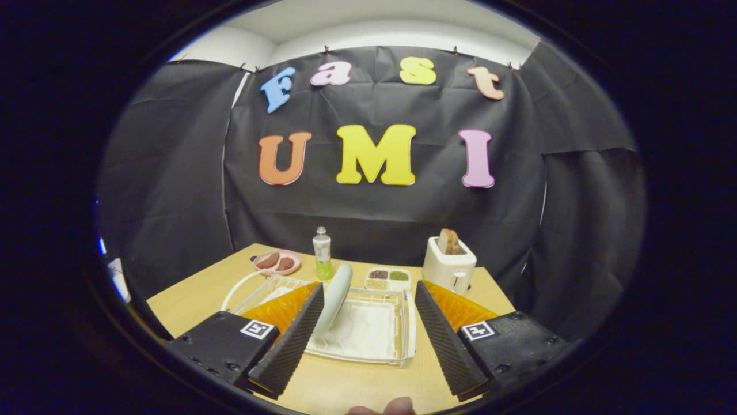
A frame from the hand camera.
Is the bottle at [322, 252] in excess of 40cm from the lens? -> Yes
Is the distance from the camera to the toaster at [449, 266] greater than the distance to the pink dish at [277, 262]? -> No
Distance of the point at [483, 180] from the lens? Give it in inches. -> 29.2in
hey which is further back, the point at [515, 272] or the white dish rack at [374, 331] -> The point at [515, 272]
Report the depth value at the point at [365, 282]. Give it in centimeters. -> 61.0cm
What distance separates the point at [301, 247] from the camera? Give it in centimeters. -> 89.4cm
